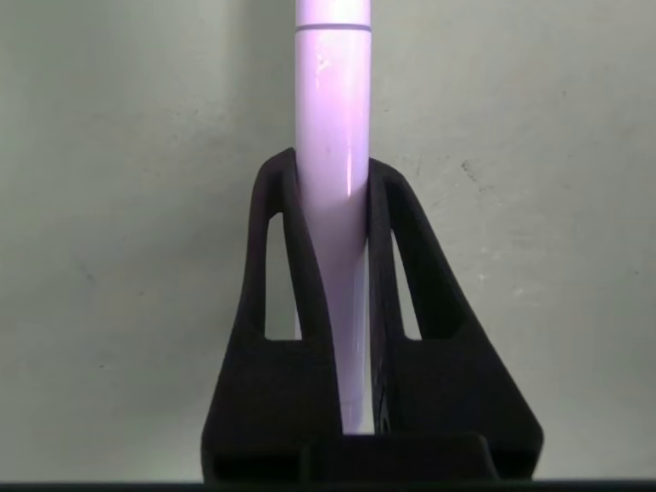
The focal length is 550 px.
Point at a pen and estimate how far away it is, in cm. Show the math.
Pixel: (333, 93)
Edge pixels: (297, 156), (368, 156)
Size in the image = 368 - 297 = 71 px
Real size ≈ 1.9 cm
Depth = focal length · real size / size in the image = 550 · 1.9 / 71 = 14.7 cm
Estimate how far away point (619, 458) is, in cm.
15.6
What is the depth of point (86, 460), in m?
0.159
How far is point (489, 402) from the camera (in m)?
0.087
